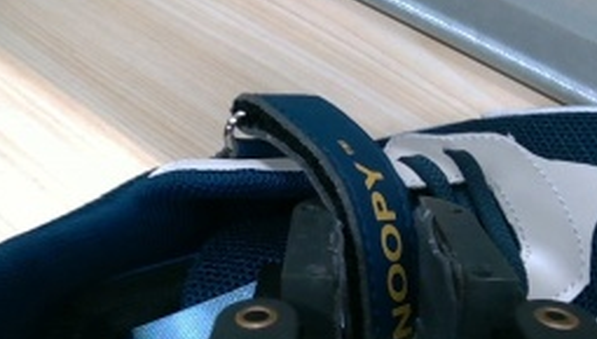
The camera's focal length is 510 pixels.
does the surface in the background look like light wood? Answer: Yes, it's pale with a wood grain pattern.
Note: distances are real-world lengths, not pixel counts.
Compute the norm of the vector from point (x=593, y=298) to point (x=148, y=43). Answer: 204 millimeters
Estimate, in the real 3D scene, the distance from point (x=181, y=153) to the strap at (x=371, y=218). Answer: 147 millimeters
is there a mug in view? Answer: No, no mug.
So which is further, point (x=593, y=298) or point (x=148, y=43)? Answer: Point (x=148, y=43)
Could you estimate how far the strap at (x=371, y=218) is from the camera? Answer: 82 millimeters
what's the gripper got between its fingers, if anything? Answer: It has the dark blue strap of the shoe between its fingers.
